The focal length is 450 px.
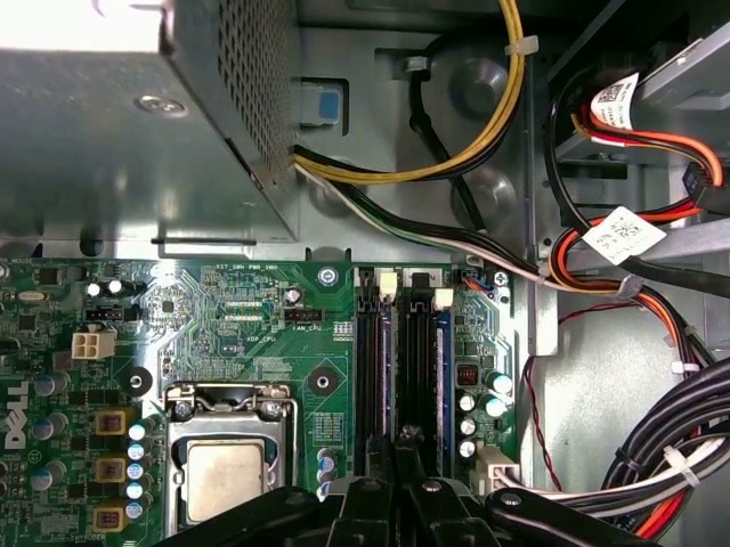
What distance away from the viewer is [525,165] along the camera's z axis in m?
0.206

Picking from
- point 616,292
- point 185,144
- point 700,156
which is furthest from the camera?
point 616,292

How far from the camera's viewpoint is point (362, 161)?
203 mm

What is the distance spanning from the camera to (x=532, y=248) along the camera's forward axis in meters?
0.201

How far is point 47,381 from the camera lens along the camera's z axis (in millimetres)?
171

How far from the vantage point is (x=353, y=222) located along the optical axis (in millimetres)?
200

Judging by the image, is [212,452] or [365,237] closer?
[212,452]

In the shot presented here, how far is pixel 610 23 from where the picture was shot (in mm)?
153

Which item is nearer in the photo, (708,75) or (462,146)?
(708,75)

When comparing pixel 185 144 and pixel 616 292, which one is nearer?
pixel 185 144

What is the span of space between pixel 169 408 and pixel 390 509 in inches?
4.70

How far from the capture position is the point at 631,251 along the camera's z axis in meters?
0.124

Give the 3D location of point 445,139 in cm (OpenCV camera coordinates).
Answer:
(3.7, -6.4, 20.5)

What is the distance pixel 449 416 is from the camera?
17.1 centimetres

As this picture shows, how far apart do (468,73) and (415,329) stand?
12.2cm

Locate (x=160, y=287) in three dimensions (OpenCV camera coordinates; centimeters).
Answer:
(-8.3, 0.3, 18.4)

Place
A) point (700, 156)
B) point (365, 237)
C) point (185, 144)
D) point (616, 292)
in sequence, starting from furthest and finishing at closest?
1. point (365, 237)
2. point (616, 292)
3. point (700, 156)
4. point (185, 144)

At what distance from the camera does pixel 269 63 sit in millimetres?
115

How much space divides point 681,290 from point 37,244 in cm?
25.8

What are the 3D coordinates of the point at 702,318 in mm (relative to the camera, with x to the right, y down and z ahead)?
(123, 14, 162)

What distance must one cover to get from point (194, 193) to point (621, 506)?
154 mm

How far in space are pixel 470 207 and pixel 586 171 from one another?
56 millimetres

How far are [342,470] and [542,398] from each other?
0.310 feet
